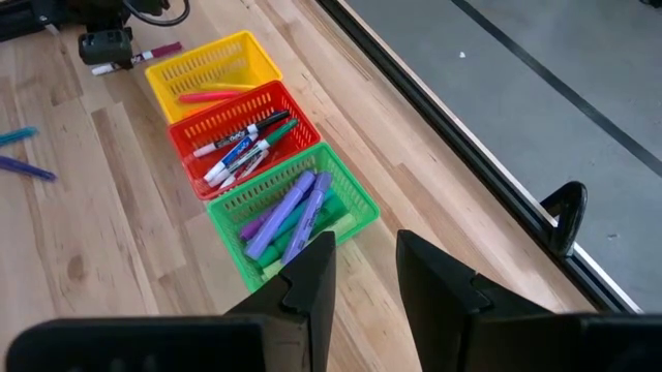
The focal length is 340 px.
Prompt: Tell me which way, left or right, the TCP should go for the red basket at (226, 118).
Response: left

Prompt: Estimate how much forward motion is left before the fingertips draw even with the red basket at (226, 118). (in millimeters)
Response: 335 mm

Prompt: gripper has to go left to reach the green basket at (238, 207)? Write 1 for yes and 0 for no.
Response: 1

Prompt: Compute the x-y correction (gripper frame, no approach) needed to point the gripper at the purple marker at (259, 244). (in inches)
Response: 3.7 in left, 5.0 in down

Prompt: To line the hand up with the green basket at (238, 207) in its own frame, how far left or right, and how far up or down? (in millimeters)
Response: 122 mm left, 100 mm down

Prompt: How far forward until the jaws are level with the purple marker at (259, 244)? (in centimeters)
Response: 21.4 cm

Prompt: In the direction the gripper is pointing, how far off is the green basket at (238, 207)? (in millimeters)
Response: 249 mm

